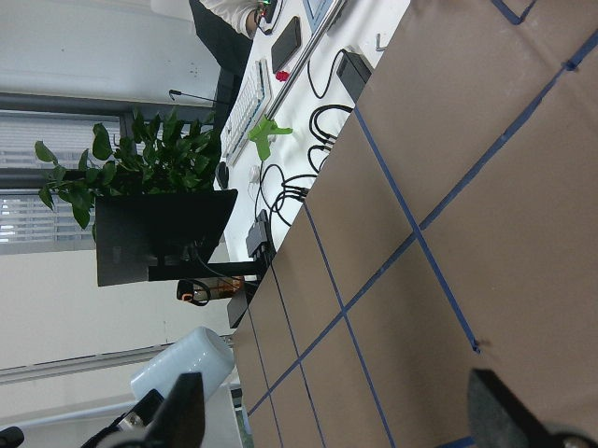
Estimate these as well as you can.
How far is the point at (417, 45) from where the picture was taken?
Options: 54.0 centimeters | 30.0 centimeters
54.0 centimeters
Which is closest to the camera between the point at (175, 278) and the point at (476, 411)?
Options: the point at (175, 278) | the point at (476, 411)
the point at (476, 411)
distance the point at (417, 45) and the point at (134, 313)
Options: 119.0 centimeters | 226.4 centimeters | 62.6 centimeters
226.4 centimeters
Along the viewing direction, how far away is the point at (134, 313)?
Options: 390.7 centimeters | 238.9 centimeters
238.9 centimeters
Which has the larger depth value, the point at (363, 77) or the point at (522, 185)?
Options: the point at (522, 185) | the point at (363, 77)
the point at (363, 77)
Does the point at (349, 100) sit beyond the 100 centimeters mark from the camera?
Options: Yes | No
No
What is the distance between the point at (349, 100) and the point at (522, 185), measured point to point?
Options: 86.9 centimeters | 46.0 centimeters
46.0 centimeters
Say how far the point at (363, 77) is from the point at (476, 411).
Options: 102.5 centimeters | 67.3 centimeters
67.3 centimeters
